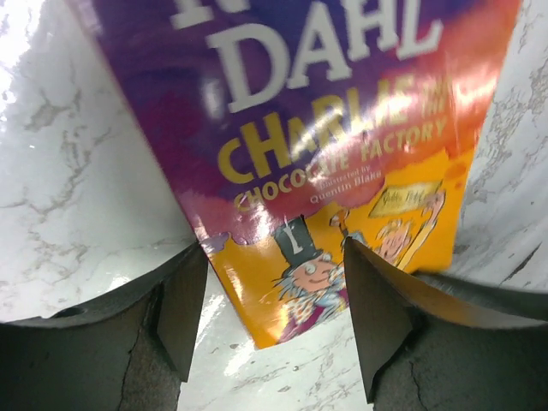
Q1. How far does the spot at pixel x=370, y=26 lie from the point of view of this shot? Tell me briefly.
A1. Maybe 10.4 cm.

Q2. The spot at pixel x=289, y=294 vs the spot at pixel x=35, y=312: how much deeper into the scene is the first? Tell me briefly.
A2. About 3.4 cm.

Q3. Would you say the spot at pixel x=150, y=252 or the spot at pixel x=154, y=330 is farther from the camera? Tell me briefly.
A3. I think the spot at pixel x=150, y=252.

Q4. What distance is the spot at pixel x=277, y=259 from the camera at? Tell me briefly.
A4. It's about 15.1 cm away.

